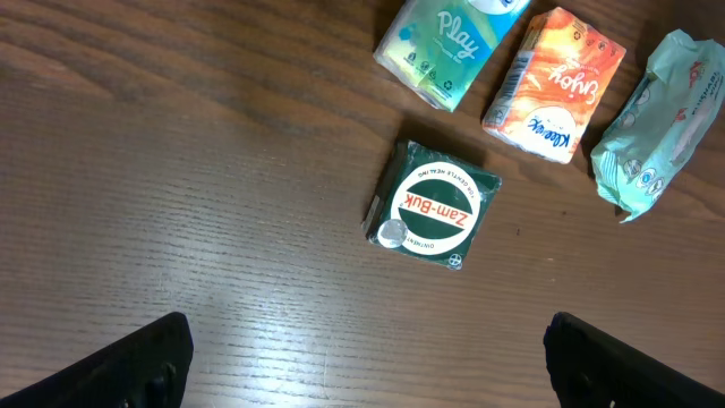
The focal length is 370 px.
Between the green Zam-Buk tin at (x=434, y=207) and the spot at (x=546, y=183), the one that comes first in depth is the green Zam-Buk tin at (x=434, y=207).
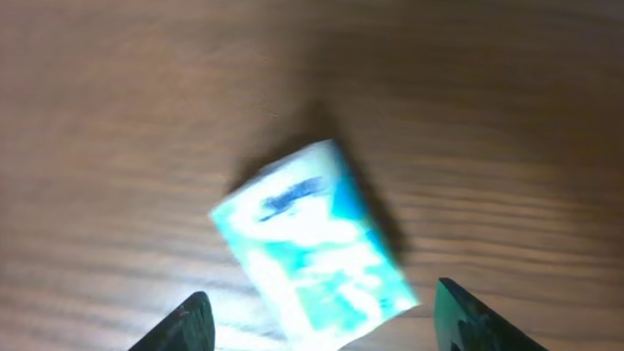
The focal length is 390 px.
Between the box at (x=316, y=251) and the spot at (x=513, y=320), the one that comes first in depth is the box at (x=316, y=251).
